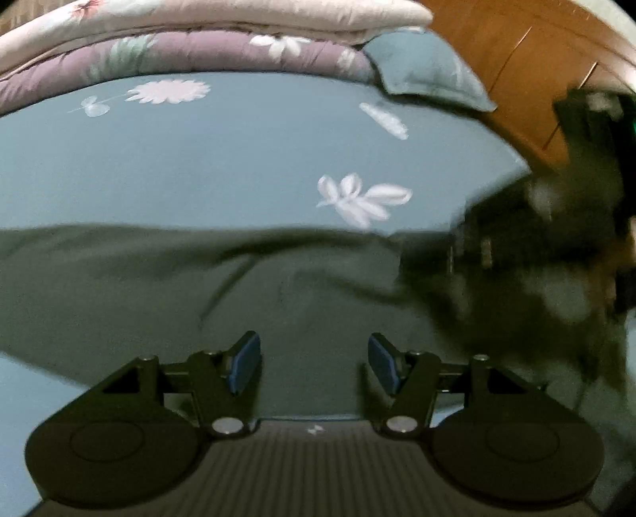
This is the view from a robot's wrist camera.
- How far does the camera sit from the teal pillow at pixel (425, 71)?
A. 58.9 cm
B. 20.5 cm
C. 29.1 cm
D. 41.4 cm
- A
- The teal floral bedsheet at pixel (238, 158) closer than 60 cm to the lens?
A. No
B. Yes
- B
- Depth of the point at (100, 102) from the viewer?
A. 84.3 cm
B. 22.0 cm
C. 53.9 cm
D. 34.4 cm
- D
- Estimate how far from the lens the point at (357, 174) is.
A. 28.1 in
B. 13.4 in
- B
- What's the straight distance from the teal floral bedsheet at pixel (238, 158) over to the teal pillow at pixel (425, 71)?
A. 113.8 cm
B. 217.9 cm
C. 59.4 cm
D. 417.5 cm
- C
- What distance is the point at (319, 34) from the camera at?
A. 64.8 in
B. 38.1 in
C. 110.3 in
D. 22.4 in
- D
